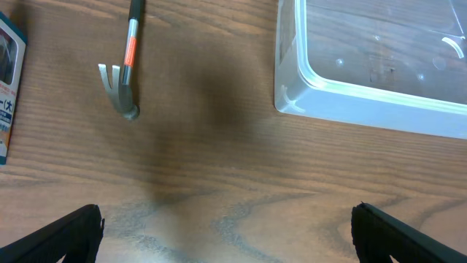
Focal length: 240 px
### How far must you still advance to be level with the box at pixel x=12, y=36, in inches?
approx. 6.6 in

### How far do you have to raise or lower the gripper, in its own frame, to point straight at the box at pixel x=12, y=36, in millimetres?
55 mm up

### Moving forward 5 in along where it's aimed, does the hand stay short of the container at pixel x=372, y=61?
yes

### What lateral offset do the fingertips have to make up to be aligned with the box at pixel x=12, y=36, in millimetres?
212 mm to the left

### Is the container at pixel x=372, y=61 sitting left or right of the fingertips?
right

